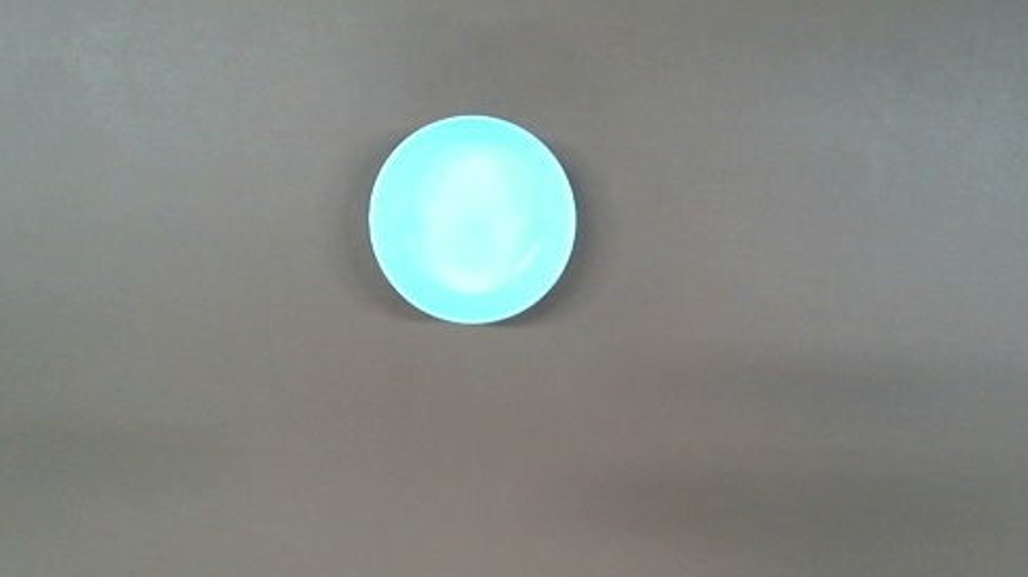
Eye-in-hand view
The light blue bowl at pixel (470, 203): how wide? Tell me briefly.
Maybe 12.1 centimeters.
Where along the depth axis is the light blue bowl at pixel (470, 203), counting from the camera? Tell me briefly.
Close to 50.5 centimeters.
